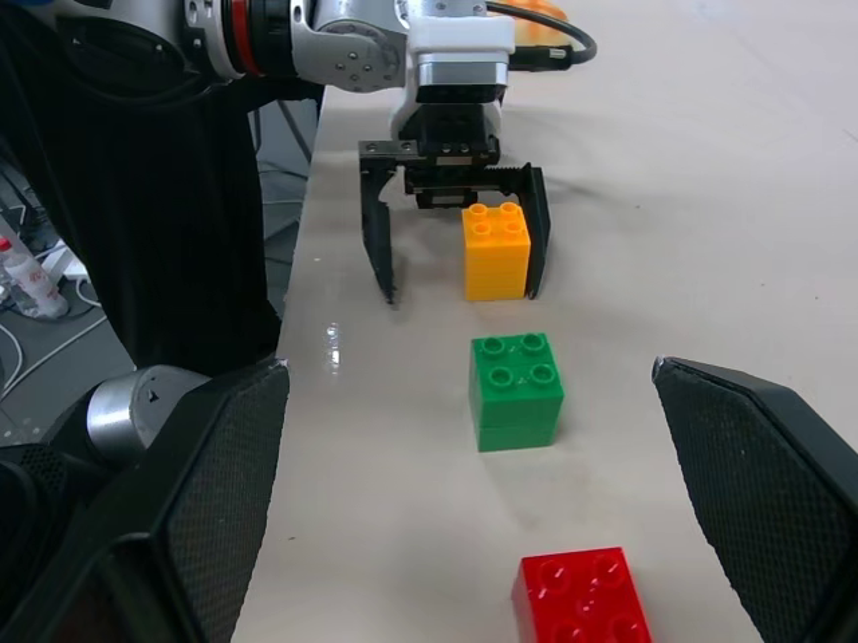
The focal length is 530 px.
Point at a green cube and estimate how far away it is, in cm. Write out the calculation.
Location: (516, 387)
Edge pixels: (512, 335), (522, 447)
Size in the image = sqrt((522 - 512)**2 + (447 - 335)**2) = 112 px
True size ~ 4.5 cm
Depth = focal length * true size / size in the image = 530 * 4.5 / 112 = 21.3 cm
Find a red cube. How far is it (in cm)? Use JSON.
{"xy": [582, 599], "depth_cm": 14.5}
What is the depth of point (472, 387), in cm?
21.7
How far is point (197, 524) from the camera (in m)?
0.06
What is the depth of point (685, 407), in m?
0.09
